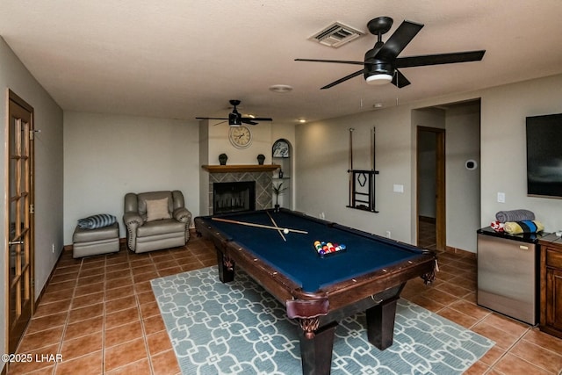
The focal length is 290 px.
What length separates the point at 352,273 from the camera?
2045 millimetres

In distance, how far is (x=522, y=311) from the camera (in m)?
2.87

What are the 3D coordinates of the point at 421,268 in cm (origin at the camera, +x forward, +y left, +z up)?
(224, -109, -62)

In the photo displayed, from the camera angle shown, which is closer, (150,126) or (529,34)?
(529,34)

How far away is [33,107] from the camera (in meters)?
3.16

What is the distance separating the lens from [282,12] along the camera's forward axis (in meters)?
1.85

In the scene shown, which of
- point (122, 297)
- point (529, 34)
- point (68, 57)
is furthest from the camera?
point (122, 297)

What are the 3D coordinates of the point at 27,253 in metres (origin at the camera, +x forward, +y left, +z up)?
(2.91, 2.55, -0.66)

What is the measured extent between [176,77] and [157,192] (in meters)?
3.27

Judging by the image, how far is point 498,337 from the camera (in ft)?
8.66

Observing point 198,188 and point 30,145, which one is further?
point 198,188

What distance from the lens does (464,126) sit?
484 centimetres

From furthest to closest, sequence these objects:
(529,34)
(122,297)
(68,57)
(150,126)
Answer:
(150,126) → (122,297) → (68,57) → (529,34)

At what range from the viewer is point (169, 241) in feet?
17.0

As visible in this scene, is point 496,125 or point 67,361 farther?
point 496,125

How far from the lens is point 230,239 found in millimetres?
2916

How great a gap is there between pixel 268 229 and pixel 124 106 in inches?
130

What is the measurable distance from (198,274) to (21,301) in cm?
191

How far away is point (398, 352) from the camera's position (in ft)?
8.00

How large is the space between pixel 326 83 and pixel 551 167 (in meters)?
2.57

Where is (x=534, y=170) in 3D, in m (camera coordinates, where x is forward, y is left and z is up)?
(3.19, -2.79, 0.18)

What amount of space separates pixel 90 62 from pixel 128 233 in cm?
324

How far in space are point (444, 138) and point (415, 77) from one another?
91.7 inches
